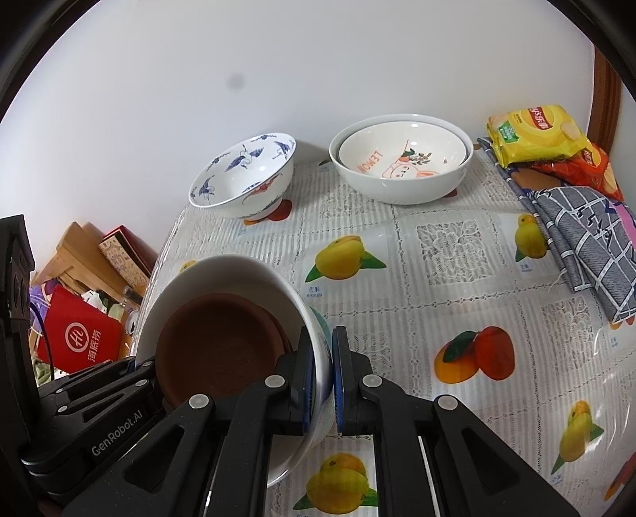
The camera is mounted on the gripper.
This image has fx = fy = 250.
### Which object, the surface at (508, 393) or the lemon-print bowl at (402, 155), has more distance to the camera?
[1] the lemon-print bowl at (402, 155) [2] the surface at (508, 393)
[1]

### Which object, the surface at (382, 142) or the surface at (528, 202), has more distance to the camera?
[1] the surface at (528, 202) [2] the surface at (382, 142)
[2]

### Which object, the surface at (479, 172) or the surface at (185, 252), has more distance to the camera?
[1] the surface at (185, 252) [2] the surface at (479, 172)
[1]

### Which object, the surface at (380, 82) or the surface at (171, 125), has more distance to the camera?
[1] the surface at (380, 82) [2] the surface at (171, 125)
[2]

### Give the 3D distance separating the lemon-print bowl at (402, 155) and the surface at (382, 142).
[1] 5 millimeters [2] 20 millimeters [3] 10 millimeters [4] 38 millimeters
[4]

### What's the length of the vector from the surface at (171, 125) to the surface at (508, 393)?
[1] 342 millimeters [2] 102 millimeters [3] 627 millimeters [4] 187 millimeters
[3]

